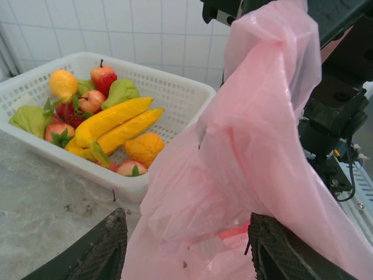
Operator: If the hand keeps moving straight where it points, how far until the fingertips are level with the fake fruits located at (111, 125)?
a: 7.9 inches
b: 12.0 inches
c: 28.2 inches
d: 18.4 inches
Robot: b
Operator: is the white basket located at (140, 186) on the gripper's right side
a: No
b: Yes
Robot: a
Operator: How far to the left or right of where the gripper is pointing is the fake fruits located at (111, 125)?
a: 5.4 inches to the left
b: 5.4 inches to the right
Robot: a
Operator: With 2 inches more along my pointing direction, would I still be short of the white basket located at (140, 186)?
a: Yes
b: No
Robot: a
